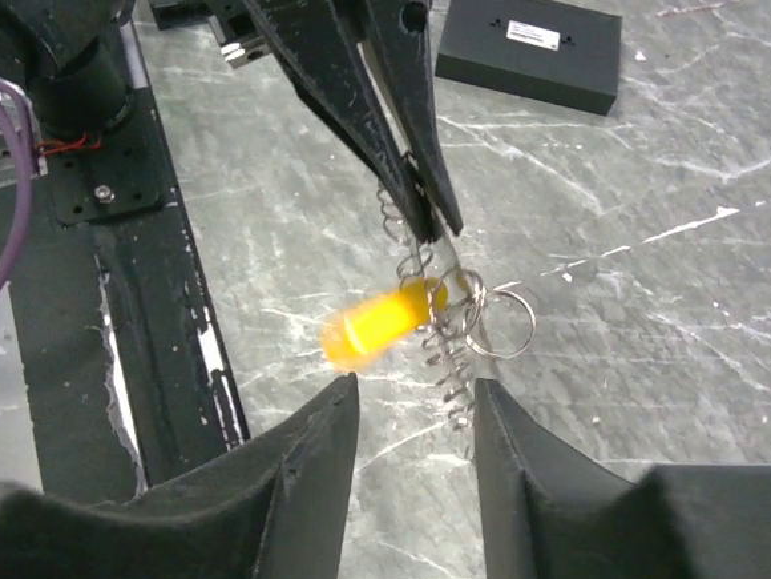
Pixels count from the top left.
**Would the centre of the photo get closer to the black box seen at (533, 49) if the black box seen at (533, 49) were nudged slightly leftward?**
yes

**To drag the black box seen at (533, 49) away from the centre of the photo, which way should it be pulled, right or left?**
right

